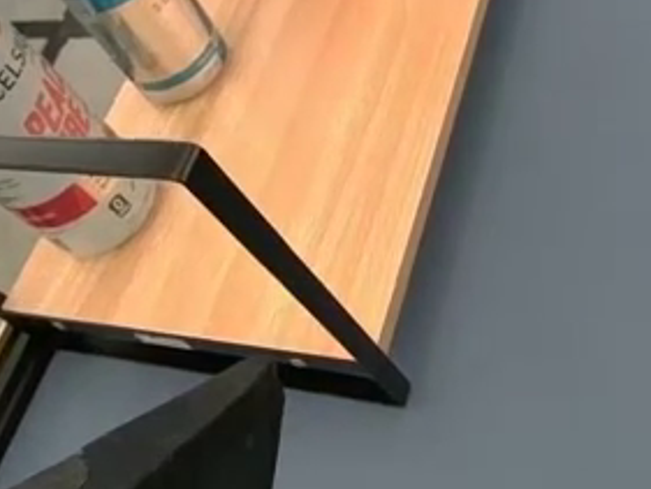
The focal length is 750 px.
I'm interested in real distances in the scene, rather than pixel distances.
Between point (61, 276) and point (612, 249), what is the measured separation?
266mm

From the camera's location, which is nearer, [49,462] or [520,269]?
[520,269]

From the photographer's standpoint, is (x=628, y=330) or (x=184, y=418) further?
(x=628, y=330)

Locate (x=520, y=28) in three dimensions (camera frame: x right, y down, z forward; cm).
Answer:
(11.5, -12.7, 43.2)

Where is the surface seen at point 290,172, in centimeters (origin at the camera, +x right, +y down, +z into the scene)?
(-1.5, -3.5, 37.3)

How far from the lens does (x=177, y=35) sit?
1.272 ft

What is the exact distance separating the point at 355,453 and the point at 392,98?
0.172 metres

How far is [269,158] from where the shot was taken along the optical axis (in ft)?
1.258

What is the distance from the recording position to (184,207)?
385mm

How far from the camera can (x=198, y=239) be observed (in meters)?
0.370

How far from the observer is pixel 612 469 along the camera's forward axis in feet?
0.934

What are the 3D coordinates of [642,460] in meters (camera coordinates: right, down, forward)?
(0.126, 0.086, 0.282)

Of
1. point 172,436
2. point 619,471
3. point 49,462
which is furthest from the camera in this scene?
point 49,462

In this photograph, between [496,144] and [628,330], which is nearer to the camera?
[628,330]

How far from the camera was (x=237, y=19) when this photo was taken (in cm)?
44.7

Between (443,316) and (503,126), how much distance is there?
0.380 ft

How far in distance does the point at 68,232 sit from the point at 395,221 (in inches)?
5.94

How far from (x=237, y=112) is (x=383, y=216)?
0.115 m

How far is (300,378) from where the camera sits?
1.193 ft

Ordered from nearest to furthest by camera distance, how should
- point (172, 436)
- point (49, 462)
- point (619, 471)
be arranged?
point (172, 436), point (619, 471), point (49, 462)

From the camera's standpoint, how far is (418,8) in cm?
40.3

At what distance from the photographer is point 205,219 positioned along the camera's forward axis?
0.376m
